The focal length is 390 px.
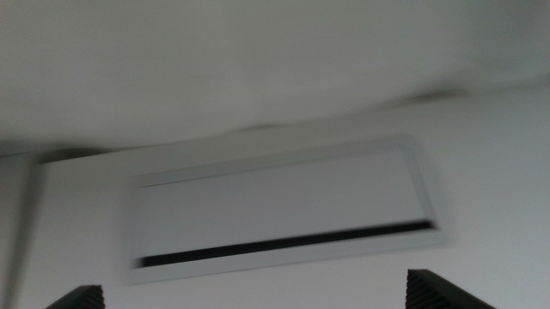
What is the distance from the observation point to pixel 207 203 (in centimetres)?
43.1

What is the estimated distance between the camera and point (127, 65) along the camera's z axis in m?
0.344

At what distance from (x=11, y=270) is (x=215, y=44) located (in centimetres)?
35.7

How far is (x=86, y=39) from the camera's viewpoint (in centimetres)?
30.9

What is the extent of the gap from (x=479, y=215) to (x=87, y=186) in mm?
432

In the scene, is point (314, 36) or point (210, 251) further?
point (210, 251)

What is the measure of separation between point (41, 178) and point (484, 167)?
20.13 inches

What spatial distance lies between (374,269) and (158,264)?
0.222 m

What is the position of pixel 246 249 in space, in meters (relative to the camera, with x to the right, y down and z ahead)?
(-0.030, 0.099, 0.407)

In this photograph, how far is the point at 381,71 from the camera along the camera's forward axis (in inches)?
15.97

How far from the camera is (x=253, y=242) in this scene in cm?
40.7

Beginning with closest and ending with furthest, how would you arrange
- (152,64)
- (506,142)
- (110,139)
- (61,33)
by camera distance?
1. (61,33)
2. (152,64)
3. (506,142)
4. (110,139)

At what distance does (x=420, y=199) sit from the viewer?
39.6 centimetres

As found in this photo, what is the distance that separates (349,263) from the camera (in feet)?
1.237

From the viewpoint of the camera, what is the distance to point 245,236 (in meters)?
0.409

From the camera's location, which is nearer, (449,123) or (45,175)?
(449,123)

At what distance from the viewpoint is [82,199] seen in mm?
461

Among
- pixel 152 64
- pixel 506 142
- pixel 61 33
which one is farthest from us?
pixel 506 142

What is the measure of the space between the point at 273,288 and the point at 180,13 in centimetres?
26.0

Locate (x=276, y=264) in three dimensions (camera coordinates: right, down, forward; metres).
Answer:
(0.002, 0.110, 0.389)

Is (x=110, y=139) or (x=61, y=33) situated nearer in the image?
(x=61, y=33)

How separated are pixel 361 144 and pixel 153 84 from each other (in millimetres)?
227

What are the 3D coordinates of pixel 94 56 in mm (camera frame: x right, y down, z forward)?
(-151, -83, 328)
